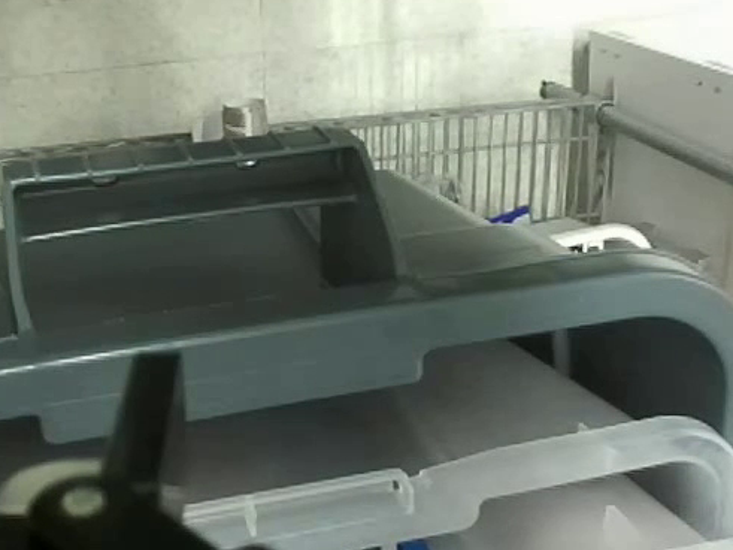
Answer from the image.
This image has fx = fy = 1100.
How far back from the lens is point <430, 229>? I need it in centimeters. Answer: About 49.9 cm.
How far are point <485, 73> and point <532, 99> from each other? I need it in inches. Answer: About 3.0 in, straight-line.
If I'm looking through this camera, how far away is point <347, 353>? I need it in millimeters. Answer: 362 mm, roughly.
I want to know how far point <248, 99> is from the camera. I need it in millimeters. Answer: 1346 mm or so.
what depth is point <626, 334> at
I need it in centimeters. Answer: Maybe 46.0 cm.
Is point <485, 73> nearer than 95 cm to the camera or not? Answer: no
